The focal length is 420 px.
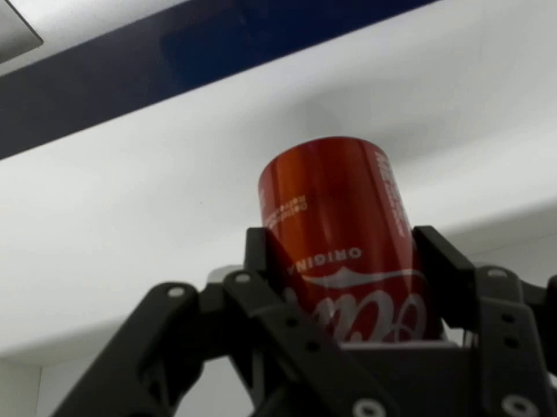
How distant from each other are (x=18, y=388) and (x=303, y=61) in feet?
1.643

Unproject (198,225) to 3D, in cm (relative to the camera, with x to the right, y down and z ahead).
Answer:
(-5.6, 1.1, 29.3)

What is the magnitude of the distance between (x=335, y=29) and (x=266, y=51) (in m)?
0.032

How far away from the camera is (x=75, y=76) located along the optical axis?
233 mm

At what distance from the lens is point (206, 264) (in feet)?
1.137

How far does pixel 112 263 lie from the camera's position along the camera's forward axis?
31.9cm

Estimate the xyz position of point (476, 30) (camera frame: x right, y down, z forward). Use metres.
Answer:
(0.091, -0.082, 0.198)

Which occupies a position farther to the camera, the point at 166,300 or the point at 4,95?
the point at 4,95

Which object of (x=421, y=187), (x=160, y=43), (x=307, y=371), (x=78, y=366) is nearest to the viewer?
(x=307, y=371)

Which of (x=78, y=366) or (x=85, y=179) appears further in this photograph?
(x=78, y=366)

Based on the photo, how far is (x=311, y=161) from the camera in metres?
0.160

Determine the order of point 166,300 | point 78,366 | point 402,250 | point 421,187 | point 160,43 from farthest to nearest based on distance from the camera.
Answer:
point 78,366, point 421,187, point 160,43, point 402,250, point 166,300

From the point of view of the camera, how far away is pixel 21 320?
38.2 cm

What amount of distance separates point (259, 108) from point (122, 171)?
0.086 meters

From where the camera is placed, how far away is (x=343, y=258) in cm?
13.7

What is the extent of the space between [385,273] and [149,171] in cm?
15.5

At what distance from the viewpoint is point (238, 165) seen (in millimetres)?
248

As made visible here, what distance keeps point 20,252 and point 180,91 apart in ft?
0.582

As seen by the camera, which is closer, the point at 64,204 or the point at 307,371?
the point at 307,371

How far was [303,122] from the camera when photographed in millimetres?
229

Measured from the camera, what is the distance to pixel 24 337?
0.420 m

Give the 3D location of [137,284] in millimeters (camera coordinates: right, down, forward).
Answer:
(-120, 65, 358)
